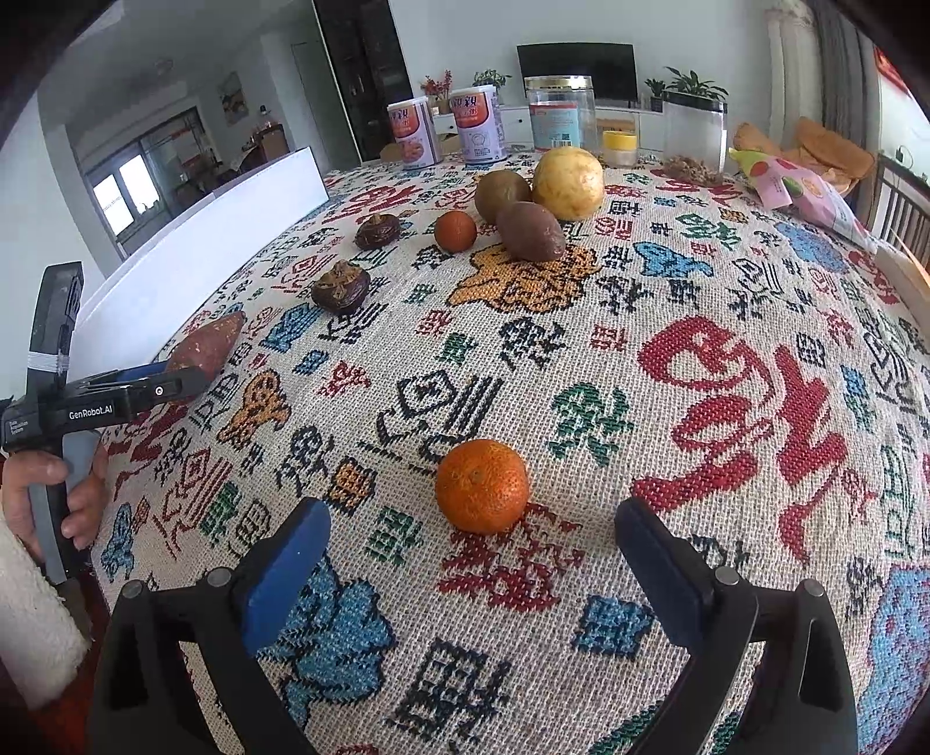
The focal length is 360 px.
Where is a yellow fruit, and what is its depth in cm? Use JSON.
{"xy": [568, 183], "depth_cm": 21.5}
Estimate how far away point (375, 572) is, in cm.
11.6
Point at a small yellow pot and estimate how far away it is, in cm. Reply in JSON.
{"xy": [619, 148], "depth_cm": 33.4}
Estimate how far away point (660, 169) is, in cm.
34.8
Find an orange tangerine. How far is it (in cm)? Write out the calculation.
Position in the image: (482, 485)
Opposite edges: (434, 487), (530, 487)
Span in the image = 530 − 434 = 96 px
Physical span ≈ 3.1 cm
Distance = focal length × physical span ÷ span in the image = 360 × 3.1 ÷ 96 = 11.6 cm
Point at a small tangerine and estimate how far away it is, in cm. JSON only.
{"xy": [454, 230], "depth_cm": 23.4}
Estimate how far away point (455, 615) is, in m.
0.102
